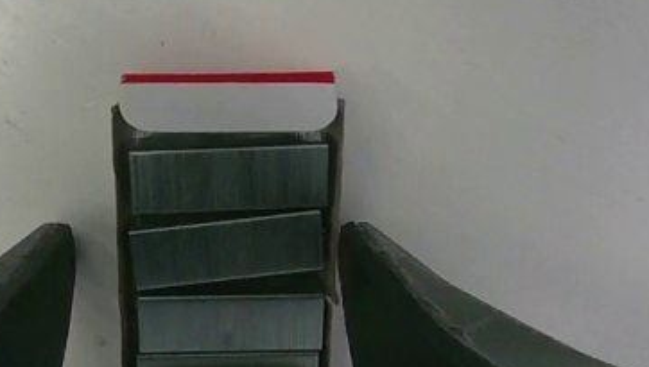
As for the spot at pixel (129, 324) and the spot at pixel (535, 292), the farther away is the spot at pixel (535, 292).
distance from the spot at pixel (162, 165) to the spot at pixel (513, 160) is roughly 0.069 metres
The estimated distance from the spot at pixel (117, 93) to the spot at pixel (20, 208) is 0.030 metres.
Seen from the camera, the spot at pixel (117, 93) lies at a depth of 0.140 metres.
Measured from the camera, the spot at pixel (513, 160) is 0.159 metres away.
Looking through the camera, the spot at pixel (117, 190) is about 0.137 metres away.
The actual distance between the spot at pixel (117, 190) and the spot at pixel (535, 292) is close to 0.090 metres.
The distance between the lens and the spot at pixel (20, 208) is 0.144 metres.
